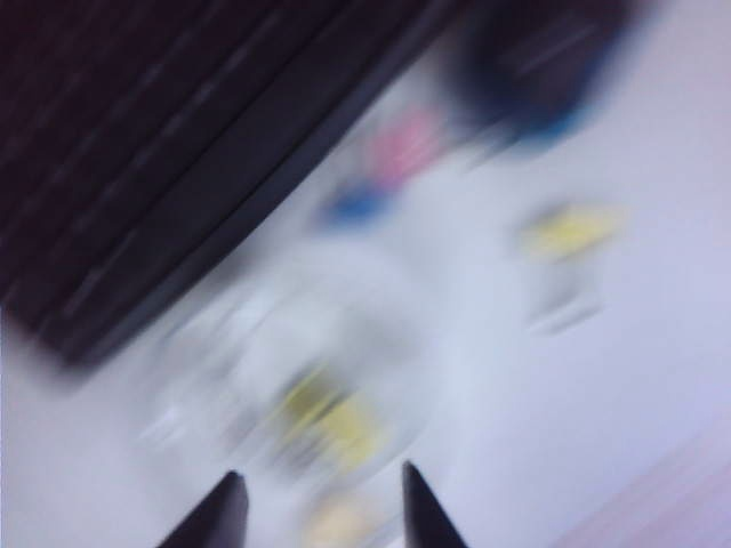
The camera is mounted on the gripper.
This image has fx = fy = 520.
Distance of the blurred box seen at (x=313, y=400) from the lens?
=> approx. 22.7 cm
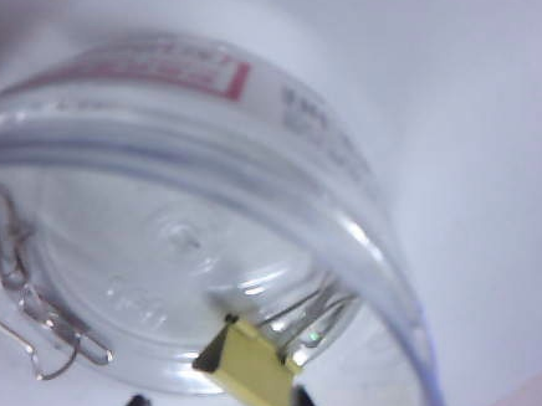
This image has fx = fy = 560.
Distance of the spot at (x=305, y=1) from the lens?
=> approx. 11.1 cm
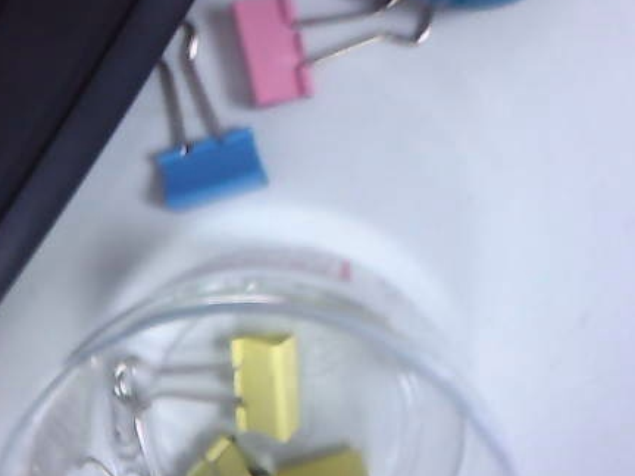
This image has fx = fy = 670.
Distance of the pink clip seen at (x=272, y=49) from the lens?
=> approx. 16.1 cm
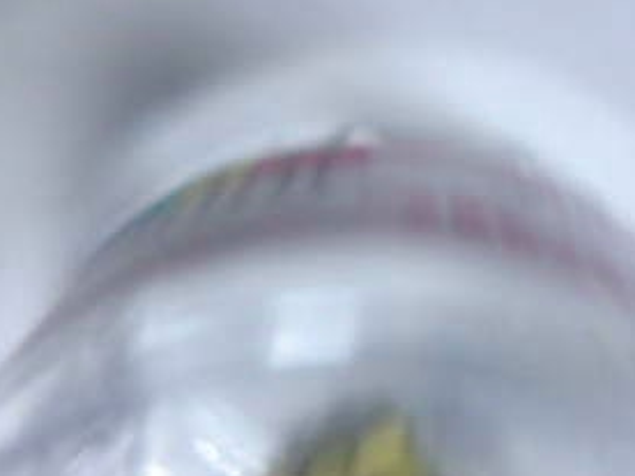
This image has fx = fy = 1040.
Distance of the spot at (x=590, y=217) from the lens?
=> approx. 13.7 cm
